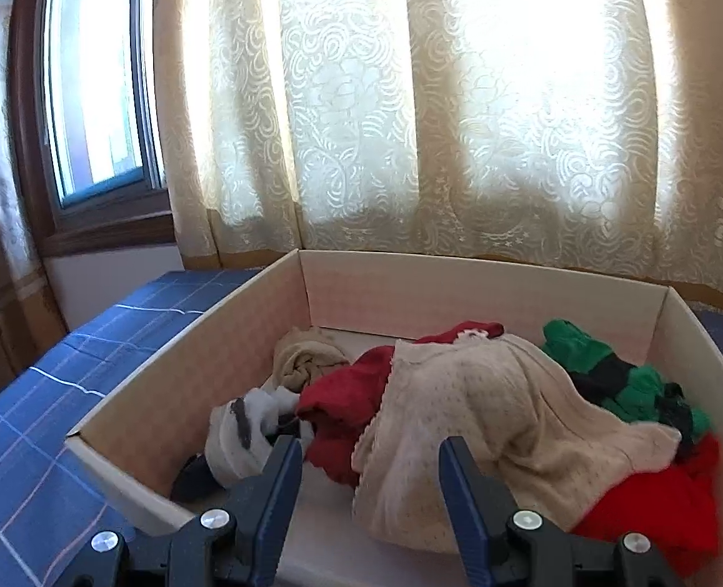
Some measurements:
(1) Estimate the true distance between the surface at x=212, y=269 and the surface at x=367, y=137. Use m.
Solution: Approx. 0.359 meters
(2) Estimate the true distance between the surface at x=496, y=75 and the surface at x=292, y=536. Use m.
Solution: Approx. 0.468 meters
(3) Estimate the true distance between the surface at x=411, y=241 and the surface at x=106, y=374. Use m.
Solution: Approx. 0.412 meters
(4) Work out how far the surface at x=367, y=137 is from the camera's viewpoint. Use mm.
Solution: Approx. 454 millimeters
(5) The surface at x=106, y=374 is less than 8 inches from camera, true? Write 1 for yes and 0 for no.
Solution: 0
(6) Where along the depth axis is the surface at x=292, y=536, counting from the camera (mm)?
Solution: Approx. 188 millimeters
